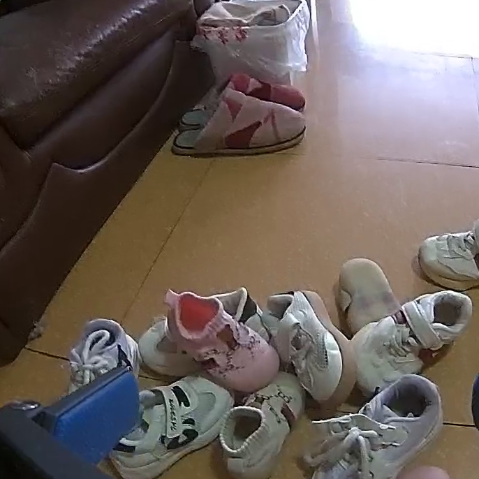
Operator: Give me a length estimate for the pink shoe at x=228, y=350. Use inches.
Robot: Around 5.6 in
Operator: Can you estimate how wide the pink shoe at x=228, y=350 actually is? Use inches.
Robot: Around 2.4 in
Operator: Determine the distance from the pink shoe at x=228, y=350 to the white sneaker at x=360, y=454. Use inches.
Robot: Around 7.0 in
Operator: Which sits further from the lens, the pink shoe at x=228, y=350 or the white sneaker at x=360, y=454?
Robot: The pink shoe
